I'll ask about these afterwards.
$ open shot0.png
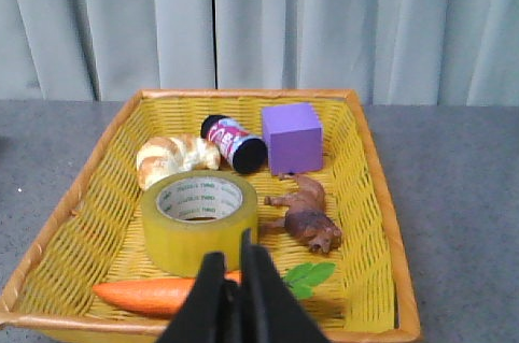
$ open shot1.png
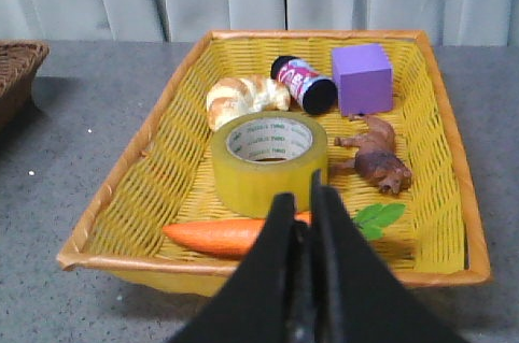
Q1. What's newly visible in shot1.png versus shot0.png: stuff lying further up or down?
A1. down

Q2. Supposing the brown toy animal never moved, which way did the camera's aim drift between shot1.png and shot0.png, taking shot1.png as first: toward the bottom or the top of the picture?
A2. the top

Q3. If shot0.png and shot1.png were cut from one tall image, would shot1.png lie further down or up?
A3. down

